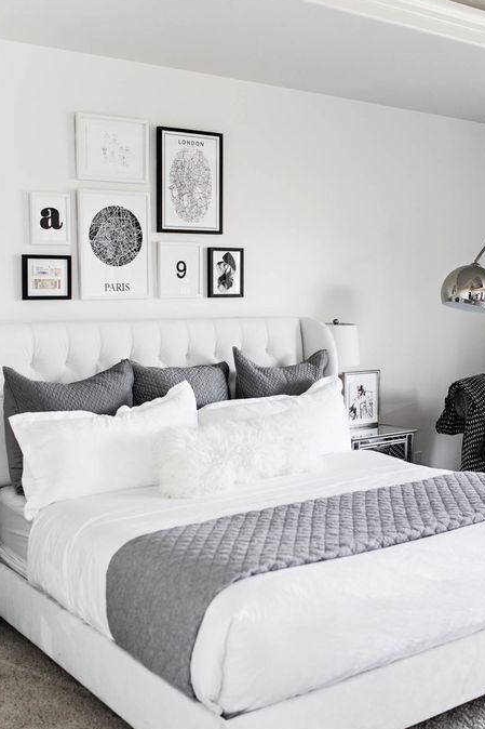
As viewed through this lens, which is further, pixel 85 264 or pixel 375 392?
pixel 375 392

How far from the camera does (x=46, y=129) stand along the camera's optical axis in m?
3.85

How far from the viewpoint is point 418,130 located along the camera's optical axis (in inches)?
203

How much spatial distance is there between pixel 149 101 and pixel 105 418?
1627 millimetres

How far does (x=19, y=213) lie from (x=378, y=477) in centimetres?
190

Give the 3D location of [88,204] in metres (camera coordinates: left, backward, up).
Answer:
(0.70, -3.97, 0.72)

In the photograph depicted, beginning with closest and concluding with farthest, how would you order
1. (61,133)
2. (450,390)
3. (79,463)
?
(79,463)
(61,133)
(450,390)

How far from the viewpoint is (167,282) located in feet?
14.0

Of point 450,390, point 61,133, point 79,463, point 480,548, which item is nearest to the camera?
point 480,548

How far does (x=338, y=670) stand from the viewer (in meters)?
2.29

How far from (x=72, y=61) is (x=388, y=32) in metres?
1.37

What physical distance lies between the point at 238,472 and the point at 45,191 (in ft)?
5.05

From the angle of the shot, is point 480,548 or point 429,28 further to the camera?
point 429,28

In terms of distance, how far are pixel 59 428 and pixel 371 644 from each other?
1.46 metres

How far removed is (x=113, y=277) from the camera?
13.4ft

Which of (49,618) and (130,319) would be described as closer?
(49,618)

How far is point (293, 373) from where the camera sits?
4215mm

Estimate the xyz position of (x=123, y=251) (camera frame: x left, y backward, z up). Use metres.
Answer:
(0.55, -4.10, 0.53)

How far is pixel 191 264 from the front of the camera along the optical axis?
434 cm

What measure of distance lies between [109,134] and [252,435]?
61.7 inches

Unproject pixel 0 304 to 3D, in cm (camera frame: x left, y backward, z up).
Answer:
(104, -378, 26)

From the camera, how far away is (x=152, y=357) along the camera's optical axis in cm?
404

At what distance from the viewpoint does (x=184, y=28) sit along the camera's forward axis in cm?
357
